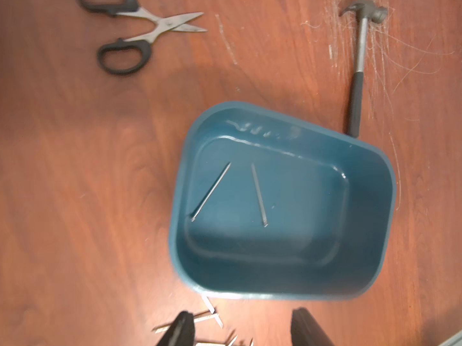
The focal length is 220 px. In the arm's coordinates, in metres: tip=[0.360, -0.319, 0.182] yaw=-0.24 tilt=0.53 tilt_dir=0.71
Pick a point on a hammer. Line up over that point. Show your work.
Hammer: at (368, 12)
Spot straight below the gripper: (201, 229)
Error right in the image ~ 0.220 m
Error up in the image ~ 0.261 m
Image right, in the arm's axes = (cos(yaw), sin(yaw)) = (cos(-0.24), sin(-0.24)) = (0.971, -0.238)
Image up, in the arm's axes = (-sin(yaw), cos(yaw)) = (0.238, 0.971)
Move = error right * image right + error up * image up = 0.220 * (0.971, -0.238) + 0.261 * (0.238, 0.971) = (0.276, 0.201) m
New position = tip + move = (0.360, -0.319) + (0.276, 0.201) = (0.636, -0.118) m
Distance to move = sqrt(0.276**2 + 0.201**2) = 0.341 m
Lined up already (within 0.02 m)? 0.341 >= 0.02, so no
